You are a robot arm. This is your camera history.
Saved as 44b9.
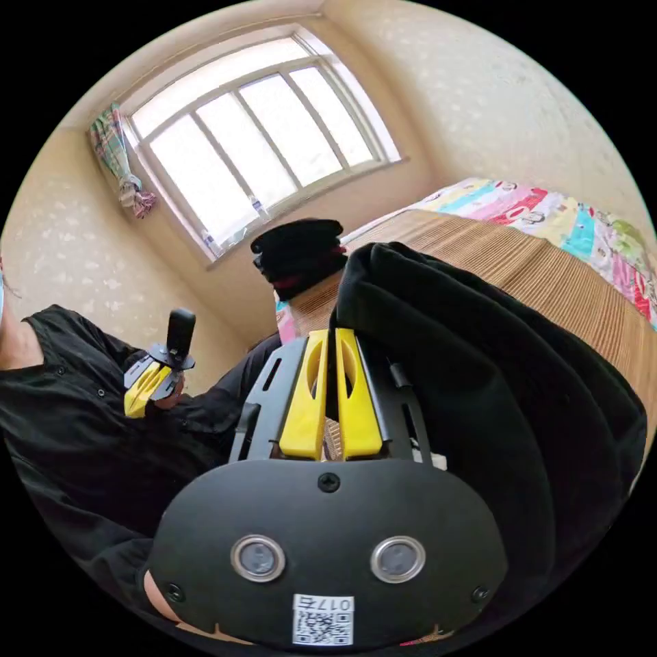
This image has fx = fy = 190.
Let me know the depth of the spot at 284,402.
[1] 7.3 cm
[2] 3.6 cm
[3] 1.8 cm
[1] 7.3 cm
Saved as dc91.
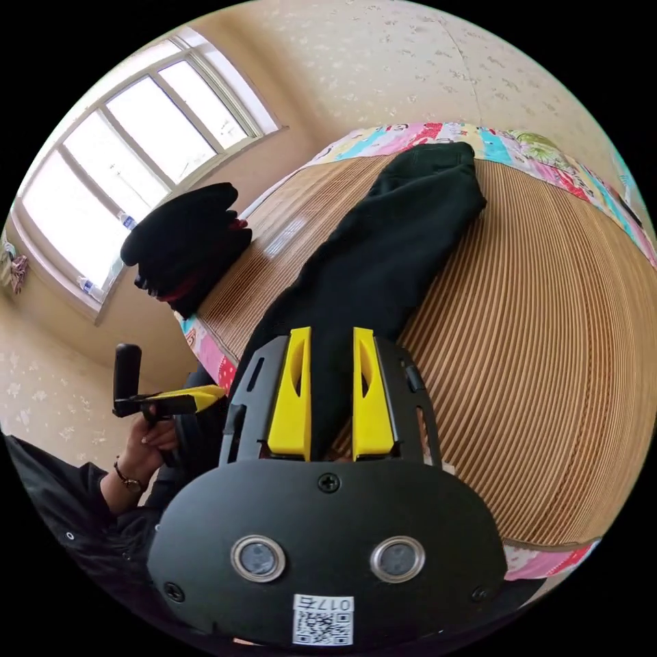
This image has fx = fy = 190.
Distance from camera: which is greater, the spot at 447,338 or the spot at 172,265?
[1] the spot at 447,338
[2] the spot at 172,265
[2] the spot at 172,265
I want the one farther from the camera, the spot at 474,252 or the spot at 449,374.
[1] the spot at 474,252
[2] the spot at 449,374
[1] the spot at 474,252
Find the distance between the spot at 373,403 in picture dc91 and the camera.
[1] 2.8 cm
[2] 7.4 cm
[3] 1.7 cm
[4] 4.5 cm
[2] 7.4 cm
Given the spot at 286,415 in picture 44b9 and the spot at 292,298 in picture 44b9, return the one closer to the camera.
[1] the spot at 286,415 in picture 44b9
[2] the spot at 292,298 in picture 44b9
[1] the spot at 286,415 in picture 44b9
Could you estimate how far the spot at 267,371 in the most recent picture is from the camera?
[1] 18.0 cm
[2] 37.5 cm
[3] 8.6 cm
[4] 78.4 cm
[3] 8.6 cm
